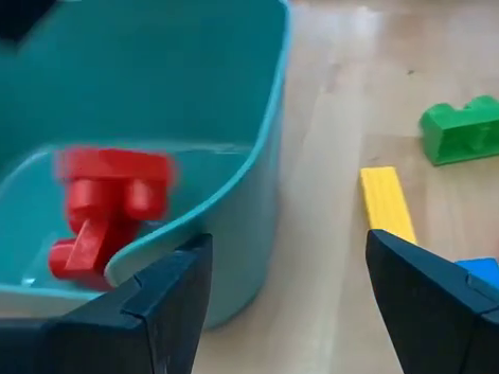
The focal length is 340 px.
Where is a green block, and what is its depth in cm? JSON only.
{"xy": [478, 131], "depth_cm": 23.4}
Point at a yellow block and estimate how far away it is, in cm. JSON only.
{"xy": [384, 195], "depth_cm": 22.2}
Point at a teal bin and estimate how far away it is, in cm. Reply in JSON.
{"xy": [143, 74], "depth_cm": 25.1}
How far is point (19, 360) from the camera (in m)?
0.04
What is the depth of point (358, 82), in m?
0.33
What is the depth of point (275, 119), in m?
0.13
